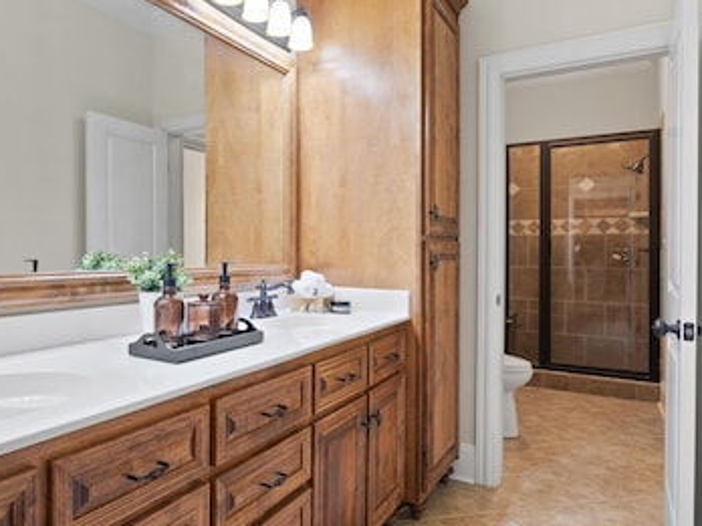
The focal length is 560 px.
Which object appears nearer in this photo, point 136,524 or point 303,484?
point 136,524

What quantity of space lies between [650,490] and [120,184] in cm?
269

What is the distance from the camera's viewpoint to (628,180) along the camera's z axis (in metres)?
4.82

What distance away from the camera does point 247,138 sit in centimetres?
224

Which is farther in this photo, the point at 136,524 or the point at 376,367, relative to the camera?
the point at 376,367

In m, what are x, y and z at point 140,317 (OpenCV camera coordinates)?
(-0.65, 0.17, 1.64)

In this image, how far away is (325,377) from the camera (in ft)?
5.39

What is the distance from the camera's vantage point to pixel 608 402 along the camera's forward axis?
4.39 m

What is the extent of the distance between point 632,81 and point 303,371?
4331 mm

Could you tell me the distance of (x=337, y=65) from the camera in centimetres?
245

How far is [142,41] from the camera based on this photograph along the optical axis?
1.71m

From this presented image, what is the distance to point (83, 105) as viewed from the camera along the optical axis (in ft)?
4.94

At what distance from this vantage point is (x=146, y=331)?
5.24 ft

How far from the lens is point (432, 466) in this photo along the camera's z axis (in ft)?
8.17

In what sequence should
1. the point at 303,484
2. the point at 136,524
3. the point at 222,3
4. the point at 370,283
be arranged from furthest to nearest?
the point at 370,283
the point at 222,3
the point at 303,484
the point at 136,524

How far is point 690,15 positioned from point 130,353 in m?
1.89

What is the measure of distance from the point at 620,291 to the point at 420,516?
3.16 metres

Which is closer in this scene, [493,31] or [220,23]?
[220,23]

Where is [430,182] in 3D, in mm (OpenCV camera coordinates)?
(310, -339, 2402)

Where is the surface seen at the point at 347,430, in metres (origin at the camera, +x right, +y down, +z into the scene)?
(-0.02, 0.52, 1.80)

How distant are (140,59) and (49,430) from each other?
131cm

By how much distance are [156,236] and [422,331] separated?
3.77ft

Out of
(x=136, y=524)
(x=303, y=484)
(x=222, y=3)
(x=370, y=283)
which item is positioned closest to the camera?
(x=136, y=524)
